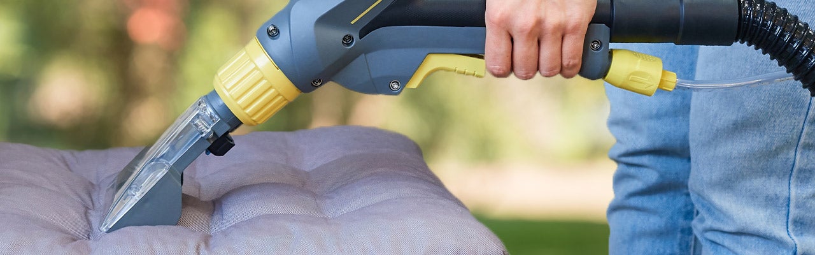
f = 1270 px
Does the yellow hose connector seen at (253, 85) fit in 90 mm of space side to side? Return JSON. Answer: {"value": true}
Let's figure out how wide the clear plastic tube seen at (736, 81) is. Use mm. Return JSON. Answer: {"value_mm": 6}
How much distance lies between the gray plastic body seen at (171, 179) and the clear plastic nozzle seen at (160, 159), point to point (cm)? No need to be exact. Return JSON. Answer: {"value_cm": 2}
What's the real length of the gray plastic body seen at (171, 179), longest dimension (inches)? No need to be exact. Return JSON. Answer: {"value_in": 5}
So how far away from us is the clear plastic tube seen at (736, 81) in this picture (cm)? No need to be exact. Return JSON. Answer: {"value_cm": 98}
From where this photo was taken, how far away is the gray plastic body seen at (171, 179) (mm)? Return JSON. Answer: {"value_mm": 1002}
